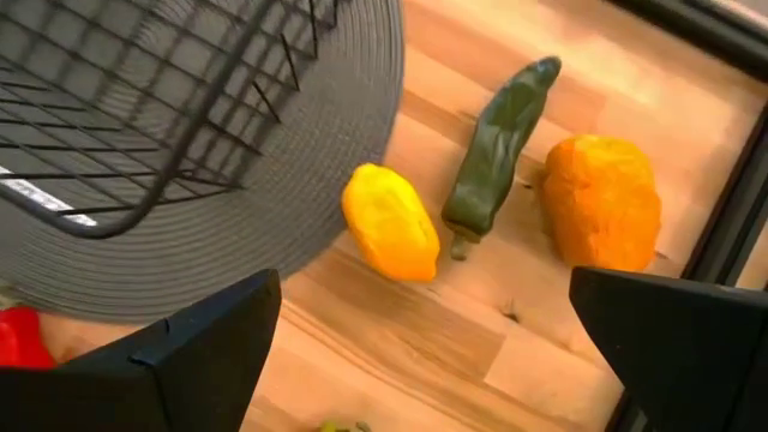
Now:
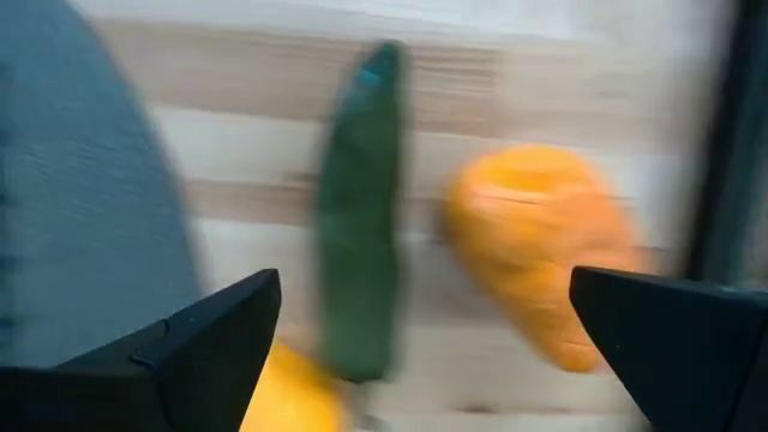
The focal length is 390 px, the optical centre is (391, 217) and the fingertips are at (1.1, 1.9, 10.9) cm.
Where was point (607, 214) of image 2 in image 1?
[648, 180]
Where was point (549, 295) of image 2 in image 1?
[601, 205]
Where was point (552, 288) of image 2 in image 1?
[604, 201]
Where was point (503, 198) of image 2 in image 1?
[587, 147]
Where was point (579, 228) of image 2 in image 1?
[630, 177]
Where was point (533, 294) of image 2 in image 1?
[592, 202]
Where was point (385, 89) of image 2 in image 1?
[544, 77]
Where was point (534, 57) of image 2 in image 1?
[625, 106]
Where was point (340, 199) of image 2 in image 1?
[499, 121]
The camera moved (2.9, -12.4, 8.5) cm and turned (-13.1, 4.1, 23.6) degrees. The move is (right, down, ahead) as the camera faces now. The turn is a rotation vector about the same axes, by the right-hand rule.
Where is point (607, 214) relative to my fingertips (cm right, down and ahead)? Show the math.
Same point in image 1: (648, 180)
Lens distortion: small
With the camera's turn undone = (648, 180) rotated by (13.1, -4.1, -23.6) degrees = (573, -8)
Parallax in y = -8 - 214 = -222 px
Pixels from centre = -8 - 217 = -225 px
Depth = (focal length * move down - pixels from centre * move ahead) / parallax = (390 * (-12.4) - (-225) * 8.5) / (-222) = (-4836 - (-1912.5)) / (-222) = -2923.5 / (-222) = 13.2 cm
Right of the camera = (x - centre x) * depth / focal length = (607 - 391) * 13.2 / 390 = 7.3 cm
Down from the camera = (y - centre y) * depth / focal length = (214 - 217) * 13.2 / 390 = -0.1 cm
From the fingertips = (right, down, depth) - fingertips = (7.3, -0.1, 13.2) - (1.1, 1.9, 10.9) = (6.2, -2.0, 2.3) cm
Between the fingers? no
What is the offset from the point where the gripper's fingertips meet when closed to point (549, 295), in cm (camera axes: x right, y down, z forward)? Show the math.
Same point in image 1: (601, 205)
Lens distortion: small
With the camera's turn undone = (601, 205) rotated by (13.1, -4.1, -23.6) degrees = (537, 37)
Parallax in y = 37 - 295 = -258 px
Pixels from centre = 37 - 217 = -180 px
Depth = (focal length * move down - pixels from centre * move ahead) / parallax = (390 * (-12.4) - (-180) * 8.5) / (-258) = (-4836 - (-1530)) / (-258) = -3306 / (-258) = 12.8 cm
Right of the camera = (x - centre x) * depth / focal length = (549 - 391) * 12.8 / 390 = 5.2 cm
Down from the camera = (y - centre y) * depth / focal length = (295 - 217) * 12.8 / 390 = 2.6 cm
From the fingertips = (right, down, depth) - fingertips = (5.2, 2.6, 12.8) - (1.1, 1.9, 10.9) = (4.1, 0.7, 1.9) cm
Between the fingers? no
